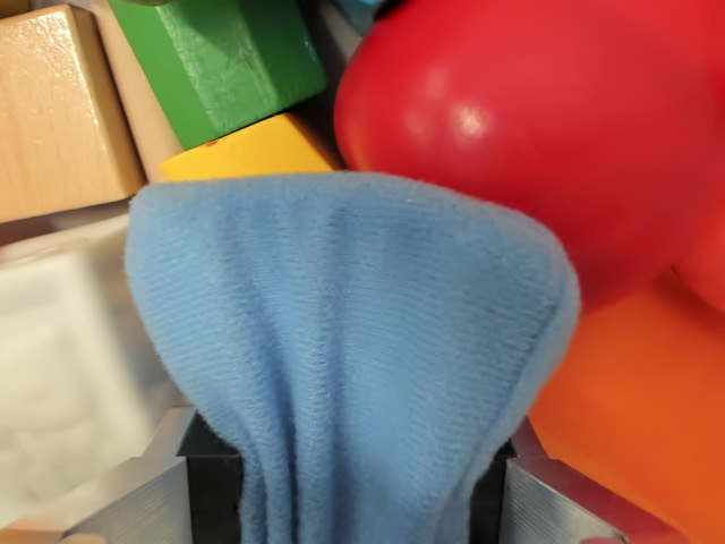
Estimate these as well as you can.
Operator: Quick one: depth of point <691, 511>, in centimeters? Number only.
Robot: 13.9
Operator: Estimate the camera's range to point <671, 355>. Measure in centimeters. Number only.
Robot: 14.1
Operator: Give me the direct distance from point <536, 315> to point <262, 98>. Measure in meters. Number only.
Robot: 0.078
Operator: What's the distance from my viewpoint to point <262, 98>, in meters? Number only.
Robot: 0.123
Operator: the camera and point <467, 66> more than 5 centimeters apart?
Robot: yep
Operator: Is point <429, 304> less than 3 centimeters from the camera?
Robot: nope
